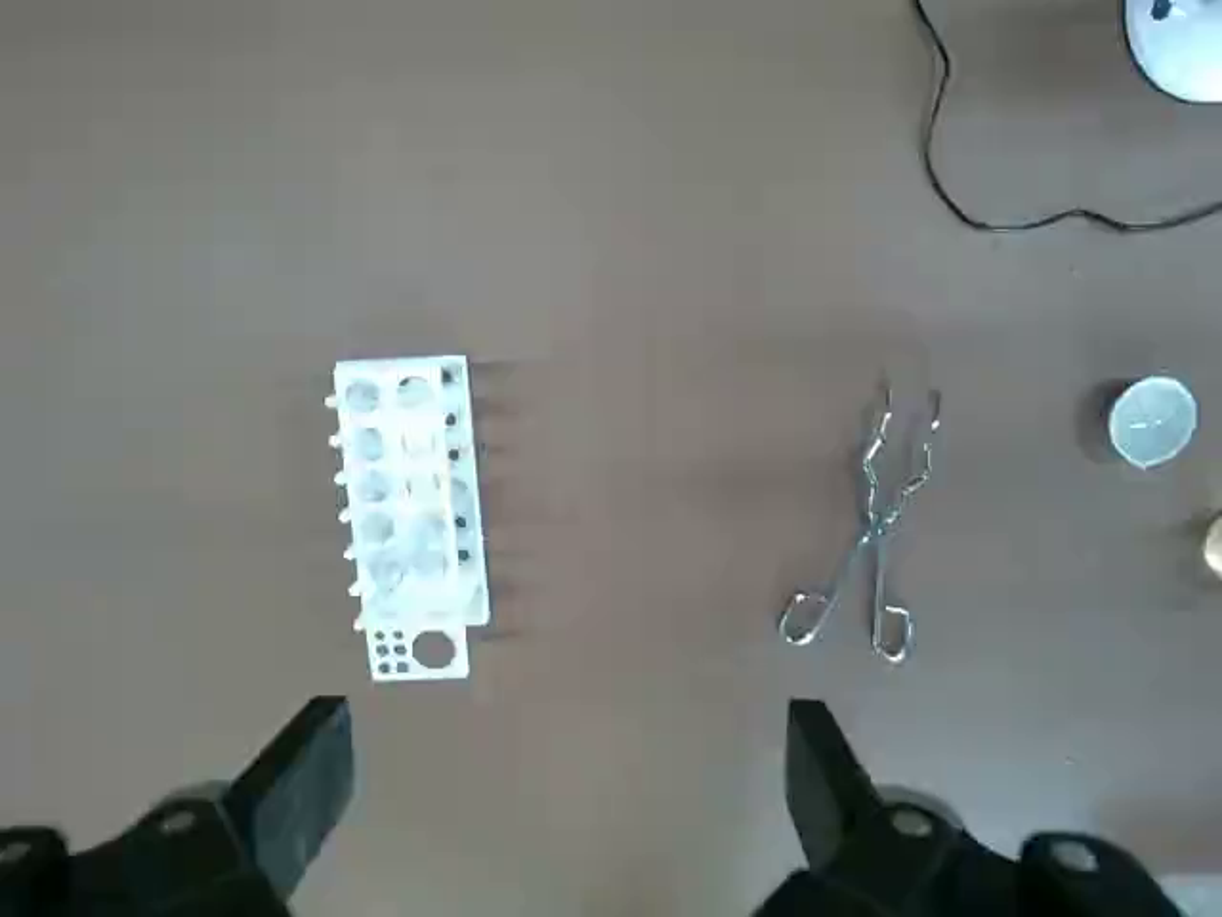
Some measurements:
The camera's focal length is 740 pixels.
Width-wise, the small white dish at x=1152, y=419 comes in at 6.8 centimeters.
